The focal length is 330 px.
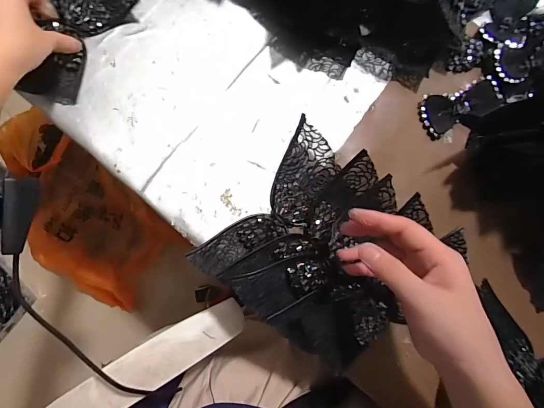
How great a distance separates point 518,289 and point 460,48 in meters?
0.307

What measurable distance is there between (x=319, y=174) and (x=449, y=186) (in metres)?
0.168

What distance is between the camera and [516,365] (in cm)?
39.4

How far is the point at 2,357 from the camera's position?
92.4 centimetres

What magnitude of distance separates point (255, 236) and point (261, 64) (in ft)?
0.711

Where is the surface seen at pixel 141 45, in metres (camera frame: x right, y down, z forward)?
(-0.161, -0.195, 0.396)

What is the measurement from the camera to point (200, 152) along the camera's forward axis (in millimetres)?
387

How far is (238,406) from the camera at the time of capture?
437 mm

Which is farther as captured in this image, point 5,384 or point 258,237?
point 5,384

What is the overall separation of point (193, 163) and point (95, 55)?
0.586 feet

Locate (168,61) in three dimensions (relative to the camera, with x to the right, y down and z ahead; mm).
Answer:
(-128, -175, 398)

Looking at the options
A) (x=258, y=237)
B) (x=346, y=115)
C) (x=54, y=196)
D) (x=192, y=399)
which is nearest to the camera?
(x=258, y=237)

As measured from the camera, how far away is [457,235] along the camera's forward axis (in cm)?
38.0

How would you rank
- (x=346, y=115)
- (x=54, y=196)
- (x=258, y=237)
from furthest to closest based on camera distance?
(x=54, y=196) > (x=346, y=115) > (x=258, y=237)

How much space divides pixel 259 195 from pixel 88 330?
100.7 centimetres

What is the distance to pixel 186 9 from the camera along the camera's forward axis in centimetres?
41.2

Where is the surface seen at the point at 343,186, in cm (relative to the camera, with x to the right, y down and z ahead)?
(8.1, -2.0, 38.7)

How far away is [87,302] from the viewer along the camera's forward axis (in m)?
1.063

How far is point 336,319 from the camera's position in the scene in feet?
1.136

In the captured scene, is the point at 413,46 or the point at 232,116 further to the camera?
the point at 413,46

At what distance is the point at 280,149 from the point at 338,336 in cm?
21.8

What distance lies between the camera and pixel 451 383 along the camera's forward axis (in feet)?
0.875

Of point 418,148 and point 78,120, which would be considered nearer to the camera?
point 78,120
